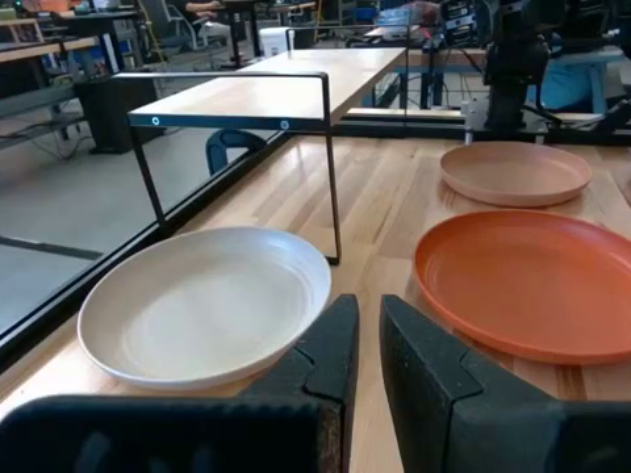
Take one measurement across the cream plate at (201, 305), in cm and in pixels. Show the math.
Actual size ≈ 19.1 cm
Opposite edges: (78, 340), (330, 277)
Size in pixels = sqrt((330 - 78)^2 + (340 - 277)^2) = 260 px
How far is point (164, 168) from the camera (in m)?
3.148
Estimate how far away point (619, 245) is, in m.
0.390
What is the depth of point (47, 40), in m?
3.240
